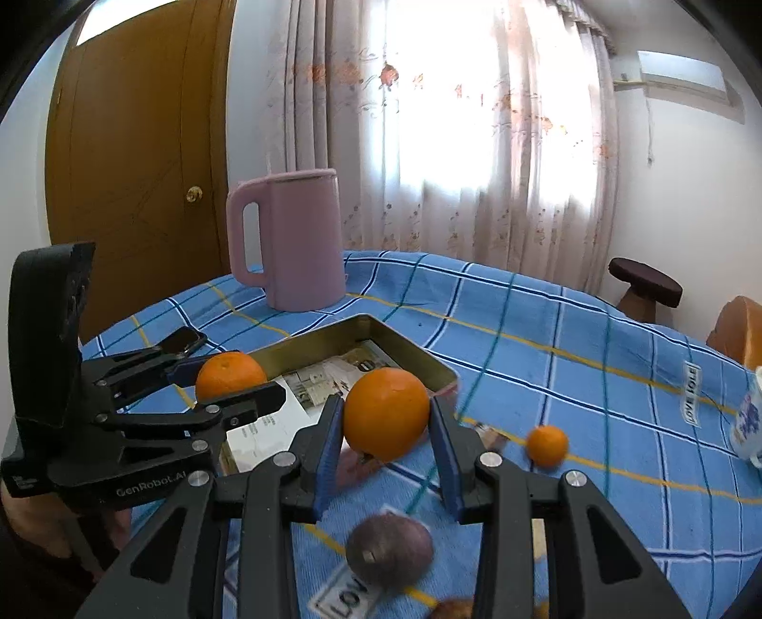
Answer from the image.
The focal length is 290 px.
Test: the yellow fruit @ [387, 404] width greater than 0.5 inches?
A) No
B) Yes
B
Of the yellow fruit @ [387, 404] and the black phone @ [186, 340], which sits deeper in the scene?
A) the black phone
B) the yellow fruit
A
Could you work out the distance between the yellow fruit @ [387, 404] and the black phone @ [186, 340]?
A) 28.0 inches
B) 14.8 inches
B
